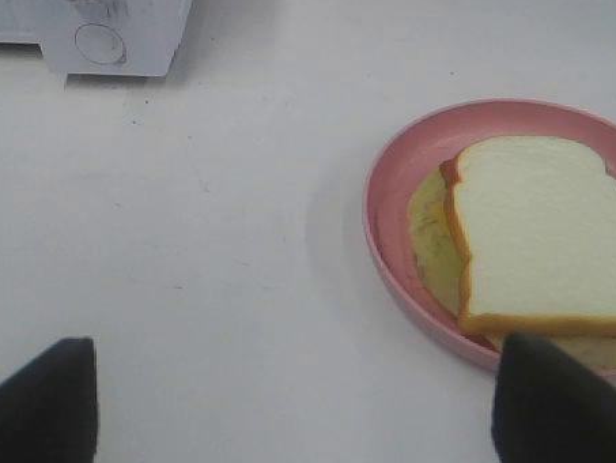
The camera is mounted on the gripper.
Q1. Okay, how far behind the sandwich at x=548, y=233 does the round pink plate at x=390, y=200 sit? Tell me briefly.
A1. By about 6.5cm.

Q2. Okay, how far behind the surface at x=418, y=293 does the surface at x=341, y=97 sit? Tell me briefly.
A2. By about 12.0cm.

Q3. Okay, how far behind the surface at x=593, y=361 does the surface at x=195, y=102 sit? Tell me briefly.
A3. By about 15.8cm.

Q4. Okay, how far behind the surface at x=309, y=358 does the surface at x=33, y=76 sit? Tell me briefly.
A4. By about 15.5cm.

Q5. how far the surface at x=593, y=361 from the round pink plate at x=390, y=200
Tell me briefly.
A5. Approximately 15.3cm.

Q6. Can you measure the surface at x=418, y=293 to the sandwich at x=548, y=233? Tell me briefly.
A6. About 8.0cm, straight-line.

